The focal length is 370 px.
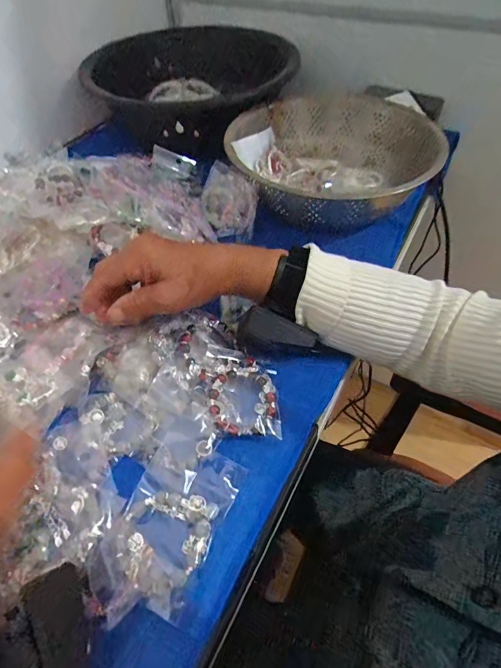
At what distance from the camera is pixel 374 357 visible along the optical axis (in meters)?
0.35

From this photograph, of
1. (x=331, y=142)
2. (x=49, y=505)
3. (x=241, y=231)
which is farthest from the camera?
(x=331, y=142)

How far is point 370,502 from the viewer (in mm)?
491

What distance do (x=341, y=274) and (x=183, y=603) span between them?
27.7 centimetres

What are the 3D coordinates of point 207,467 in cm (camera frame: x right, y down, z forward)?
(-3.4, 10.5, 29.2)

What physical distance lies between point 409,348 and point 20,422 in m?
0.33

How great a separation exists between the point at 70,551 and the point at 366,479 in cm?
40.4

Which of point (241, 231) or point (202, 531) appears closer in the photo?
point (202, 531)

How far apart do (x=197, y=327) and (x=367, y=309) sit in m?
0.16

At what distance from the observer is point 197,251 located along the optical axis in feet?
1.02

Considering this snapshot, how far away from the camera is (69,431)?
301 mm

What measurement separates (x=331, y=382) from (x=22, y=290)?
0.32 metres

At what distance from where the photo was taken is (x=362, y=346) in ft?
1.12

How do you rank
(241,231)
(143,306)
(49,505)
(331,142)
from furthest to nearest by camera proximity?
(331,142) > (241,231) > (143,306) > (49,505)

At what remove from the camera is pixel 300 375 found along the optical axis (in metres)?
0.35

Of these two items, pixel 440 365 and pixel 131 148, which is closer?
pixel 440 365

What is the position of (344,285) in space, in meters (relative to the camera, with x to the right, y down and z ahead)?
(0.083, -0.043, 0.328)

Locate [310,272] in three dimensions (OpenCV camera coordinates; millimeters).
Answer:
(52, -53, 324)

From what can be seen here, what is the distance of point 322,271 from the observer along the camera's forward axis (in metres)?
0.33

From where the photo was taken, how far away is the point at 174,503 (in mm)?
271

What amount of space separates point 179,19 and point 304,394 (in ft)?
2.66

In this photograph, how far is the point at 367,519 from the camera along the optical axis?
1.563 feet

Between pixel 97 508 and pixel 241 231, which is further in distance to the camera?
pixel 241 231
